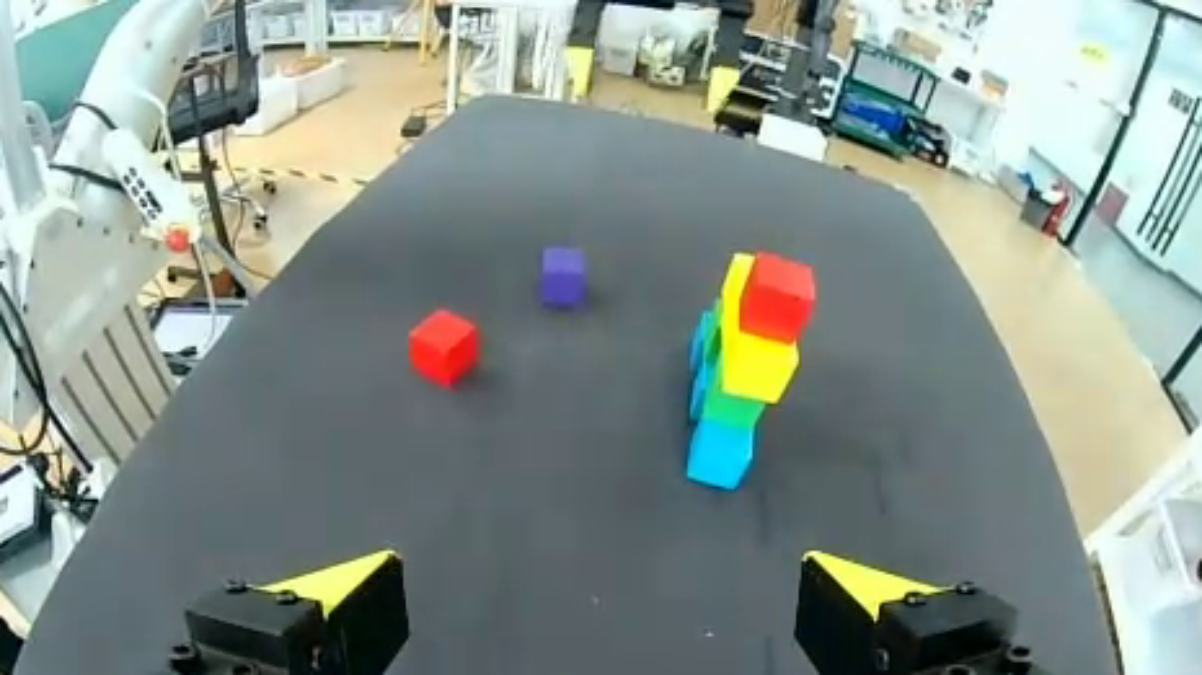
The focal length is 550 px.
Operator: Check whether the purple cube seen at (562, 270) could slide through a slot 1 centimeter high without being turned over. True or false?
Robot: false
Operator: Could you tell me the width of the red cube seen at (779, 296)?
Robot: 3.3 centimeters
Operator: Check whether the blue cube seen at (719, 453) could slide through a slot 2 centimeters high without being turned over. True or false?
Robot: false
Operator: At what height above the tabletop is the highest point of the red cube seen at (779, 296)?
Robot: 11.8 centimeters
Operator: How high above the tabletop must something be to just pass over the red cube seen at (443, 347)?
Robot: 3.0 centimeters
